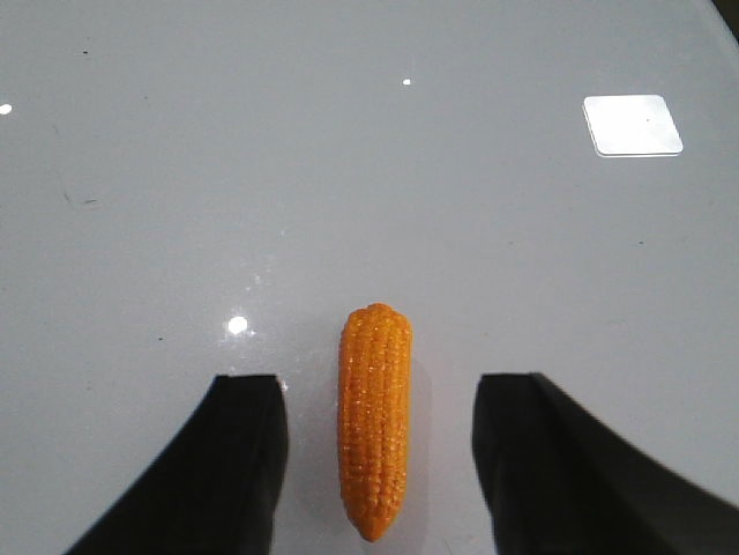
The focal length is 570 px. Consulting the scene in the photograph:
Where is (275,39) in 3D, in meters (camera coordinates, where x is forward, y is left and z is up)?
(0.611, 0.097, 0.239)

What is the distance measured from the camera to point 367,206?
0.471 meters

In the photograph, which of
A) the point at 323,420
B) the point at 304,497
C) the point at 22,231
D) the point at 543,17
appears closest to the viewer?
the point at 304,497

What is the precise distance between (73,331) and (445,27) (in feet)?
1.546

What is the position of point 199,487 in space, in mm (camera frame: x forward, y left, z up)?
(82, 24, -32)

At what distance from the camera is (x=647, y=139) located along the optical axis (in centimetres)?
50.7

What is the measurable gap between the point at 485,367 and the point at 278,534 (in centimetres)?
16.6

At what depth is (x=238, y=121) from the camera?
53.7 centimetres

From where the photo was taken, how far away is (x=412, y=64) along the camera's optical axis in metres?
0.581

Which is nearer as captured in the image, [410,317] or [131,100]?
[410,317]

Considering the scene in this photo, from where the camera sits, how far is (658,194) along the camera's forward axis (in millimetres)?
470

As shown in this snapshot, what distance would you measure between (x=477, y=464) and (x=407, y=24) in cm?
59.2

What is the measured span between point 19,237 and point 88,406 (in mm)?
172

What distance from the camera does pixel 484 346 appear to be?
0.394 metres

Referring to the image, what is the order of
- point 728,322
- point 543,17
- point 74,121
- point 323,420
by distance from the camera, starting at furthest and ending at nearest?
point 543,17 → point 74,121 → point 728,322 → point 323,420

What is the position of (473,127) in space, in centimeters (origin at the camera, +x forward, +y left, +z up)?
(52.4, -9.9, 12.5)

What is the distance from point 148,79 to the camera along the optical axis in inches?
22.71

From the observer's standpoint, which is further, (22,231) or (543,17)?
(543,17)

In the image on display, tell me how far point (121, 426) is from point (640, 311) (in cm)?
36.1

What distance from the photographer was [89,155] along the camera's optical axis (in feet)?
1.690

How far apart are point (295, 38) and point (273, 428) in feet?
1.905

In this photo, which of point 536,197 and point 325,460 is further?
point 536,197

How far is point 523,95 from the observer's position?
0.548 meters
